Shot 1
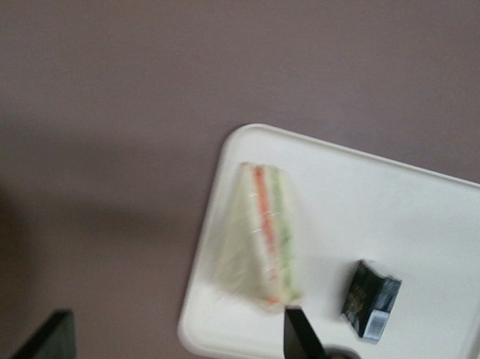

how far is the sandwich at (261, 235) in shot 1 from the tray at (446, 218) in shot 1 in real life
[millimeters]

218 millimetres

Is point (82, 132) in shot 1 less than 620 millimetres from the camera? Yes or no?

Yes

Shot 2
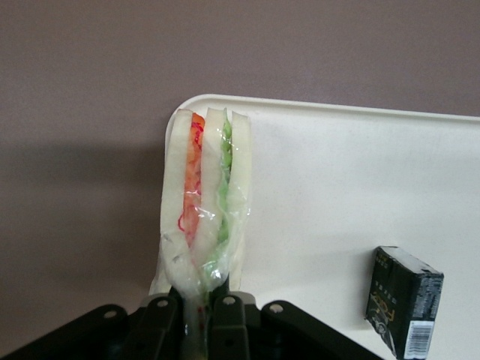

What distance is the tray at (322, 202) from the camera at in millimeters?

249 millimetres

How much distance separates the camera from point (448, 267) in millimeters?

271 millimetres

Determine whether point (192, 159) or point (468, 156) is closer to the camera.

Point (192, 159)

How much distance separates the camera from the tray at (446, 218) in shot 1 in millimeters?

420 millimetres

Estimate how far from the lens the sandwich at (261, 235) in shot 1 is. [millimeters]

397 millimetres

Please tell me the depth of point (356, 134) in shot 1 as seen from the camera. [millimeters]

395 millimetres

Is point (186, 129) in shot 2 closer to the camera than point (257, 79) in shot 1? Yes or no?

Yes

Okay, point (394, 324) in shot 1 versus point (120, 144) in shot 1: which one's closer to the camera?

Point (120, 144) in shot 1

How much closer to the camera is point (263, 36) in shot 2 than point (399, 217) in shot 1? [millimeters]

187 millimetres

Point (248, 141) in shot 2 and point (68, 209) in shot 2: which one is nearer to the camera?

Point (248, 141) in shot 2

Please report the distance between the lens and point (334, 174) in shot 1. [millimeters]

397 millimetres

